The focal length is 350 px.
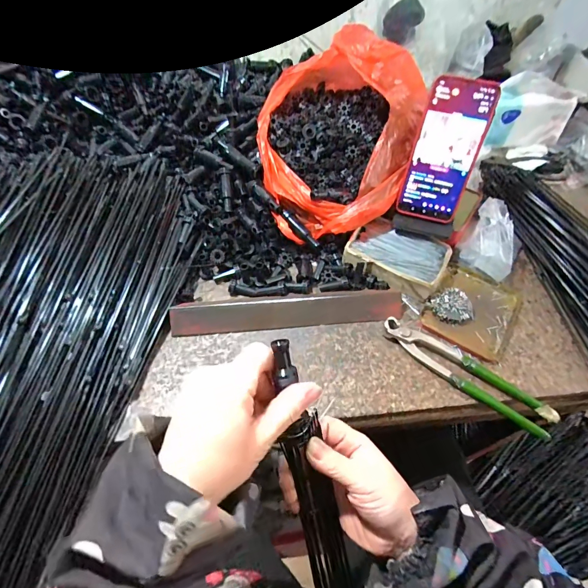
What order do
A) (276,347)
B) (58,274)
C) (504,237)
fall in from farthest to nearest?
(504,237)
(58,274)
(276,347)

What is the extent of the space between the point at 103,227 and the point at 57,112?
0.30 m

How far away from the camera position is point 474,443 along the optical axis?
0.85m

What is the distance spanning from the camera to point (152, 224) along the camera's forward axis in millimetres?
459

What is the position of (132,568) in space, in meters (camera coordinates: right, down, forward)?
(-0.080, 0.136, 0.173)

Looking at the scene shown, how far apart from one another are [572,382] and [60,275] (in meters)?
0.60

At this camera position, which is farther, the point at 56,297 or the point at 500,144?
the point at 500,144

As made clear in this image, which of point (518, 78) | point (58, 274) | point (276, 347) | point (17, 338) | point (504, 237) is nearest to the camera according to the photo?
point (276, 347)

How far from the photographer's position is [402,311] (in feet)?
1.49

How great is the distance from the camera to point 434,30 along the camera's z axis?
22.73 inches

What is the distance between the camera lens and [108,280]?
408 millimetres

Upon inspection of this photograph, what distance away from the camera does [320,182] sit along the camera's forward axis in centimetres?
48.8

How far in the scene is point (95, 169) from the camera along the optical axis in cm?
48.3

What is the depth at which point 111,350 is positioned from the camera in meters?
0.38

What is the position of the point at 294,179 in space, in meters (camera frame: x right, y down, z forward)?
(0.001, -0.154, 0.470)

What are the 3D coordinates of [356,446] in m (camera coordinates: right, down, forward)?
(0.051, 0.125, 0.285)

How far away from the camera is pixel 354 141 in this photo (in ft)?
1.61

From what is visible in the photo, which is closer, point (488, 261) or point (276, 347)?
point (276, 347)

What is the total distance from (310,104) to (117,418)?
495 mm

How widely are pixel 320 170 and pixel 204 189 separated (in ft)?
0.57

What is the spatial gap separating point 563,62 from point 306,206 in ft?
2.01

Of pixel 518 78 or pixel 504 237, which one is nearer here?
pixel 504 237

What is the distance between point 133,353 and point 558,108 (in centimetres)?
76.1
